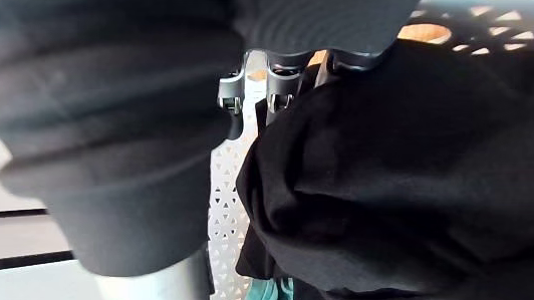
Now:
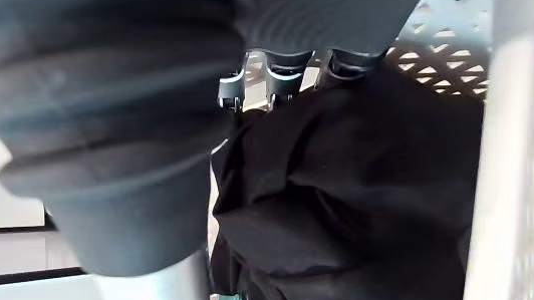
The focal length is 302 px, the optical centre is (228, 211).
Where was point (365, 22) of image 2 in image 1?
on the gripper
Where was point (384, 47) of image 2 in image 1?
on the gripper
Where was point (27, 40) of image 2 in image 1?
on the gripper
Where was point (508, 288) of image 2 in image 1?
out of view
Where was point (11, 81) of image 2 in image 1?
on the gripper
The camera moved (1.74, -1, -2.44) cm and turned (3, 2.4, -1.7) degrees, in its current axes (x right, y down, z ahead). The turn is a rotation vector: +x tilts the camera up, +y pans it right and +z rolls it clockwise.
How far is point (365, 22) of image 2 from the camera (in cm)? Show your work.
In image 1: it moves with the camera, so can't triangulate
Depth ≈ 6.2 cm
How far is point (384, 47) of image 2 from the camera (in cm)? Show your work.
In image 1: it moves with the camera, so can't triangulate
Depth ≈ 7.0 cm
